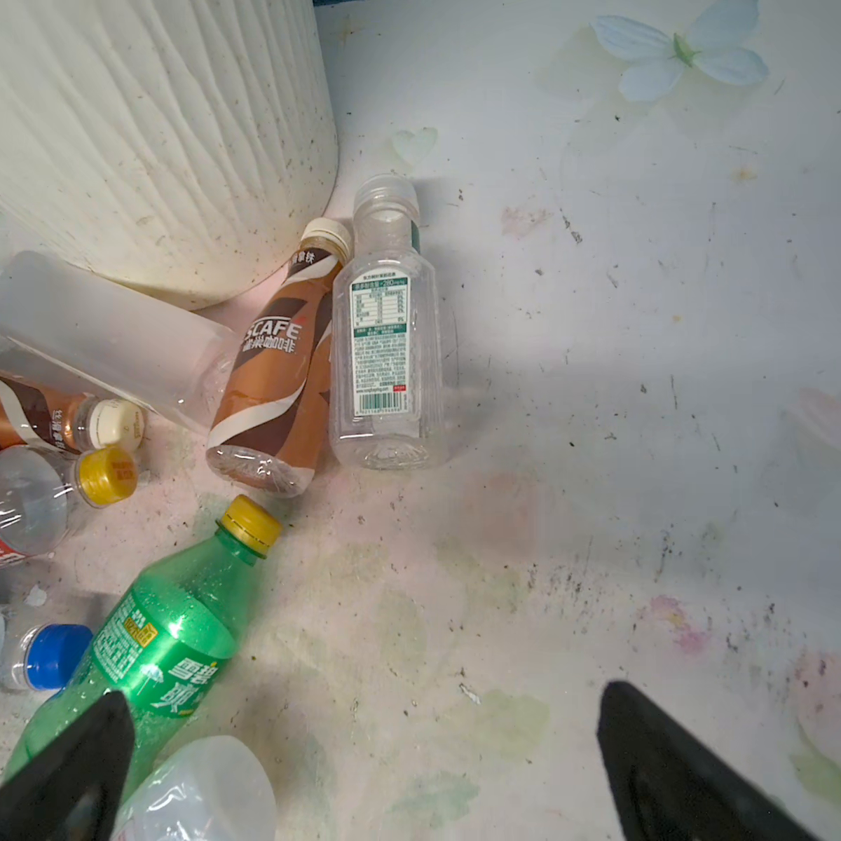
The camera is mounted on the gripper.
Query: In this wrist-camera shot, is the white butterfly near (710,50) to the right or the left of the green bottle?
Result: right
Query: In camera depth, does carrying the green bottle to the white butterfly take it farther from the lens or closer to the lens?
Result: farther
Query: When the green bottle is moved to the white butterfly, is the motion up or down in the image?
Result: up
